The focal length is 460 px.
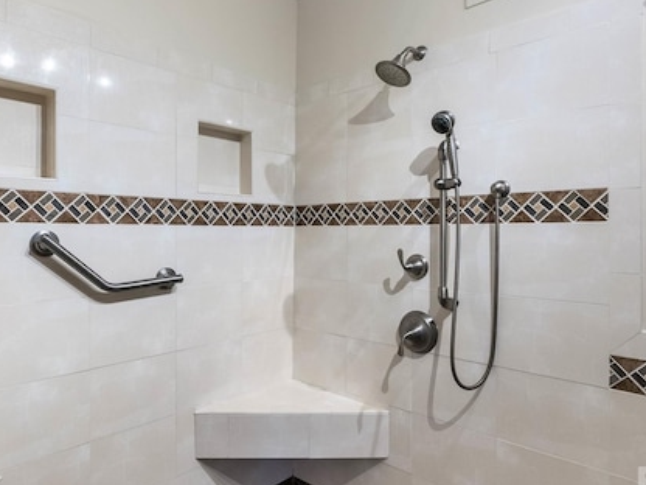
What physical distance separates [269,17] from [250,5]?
0.37 ft

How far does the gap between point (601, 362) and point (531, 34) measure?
107 cm

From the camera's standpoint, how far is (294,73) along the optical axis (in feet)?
7.33

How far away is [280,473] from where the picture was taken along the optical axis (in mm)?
2221

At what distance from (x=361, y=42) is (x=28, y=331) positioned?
1.68 metres

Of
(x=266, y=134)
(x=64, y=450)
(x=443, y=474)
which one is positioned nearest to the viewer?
(x=64, y=450)

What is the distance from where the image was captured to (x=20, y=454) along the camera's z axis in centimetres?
139

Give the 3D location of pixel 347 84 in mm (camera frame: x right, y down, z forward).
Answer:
(103, -701, 2032)

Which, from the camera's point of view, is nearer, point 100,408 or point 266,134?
point 100,408

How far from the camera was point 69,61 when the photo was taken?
4.76ft

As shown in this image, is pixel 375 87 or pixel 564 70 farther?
pixel 375 87

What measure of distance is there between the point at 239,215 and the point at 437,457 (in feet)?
4.05

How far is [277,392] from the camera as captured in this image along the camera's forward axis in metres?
2.10

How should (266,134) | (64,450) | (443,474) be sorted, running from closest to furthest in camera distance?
(64,450) < (443,474) < (266,134)

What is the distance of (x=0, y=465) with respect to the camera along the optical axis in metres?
1.35

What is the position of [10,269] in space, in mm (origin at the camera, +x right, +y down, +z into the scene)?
(-940, 80, 1344)

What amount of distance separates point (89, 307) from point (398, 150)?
129cm

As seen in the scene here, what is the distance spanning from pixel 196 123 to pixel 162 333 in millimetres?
831

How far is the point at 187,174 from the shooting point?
1786mm

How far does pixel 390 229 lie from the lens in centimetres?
191

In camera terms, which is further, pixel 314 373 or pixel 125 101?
pixel 314 373

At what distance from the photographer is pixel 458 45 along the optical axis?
172 centimetres

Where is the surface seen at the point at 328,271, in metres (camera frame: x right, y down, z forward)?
(0.02, 0.13, 2.12)
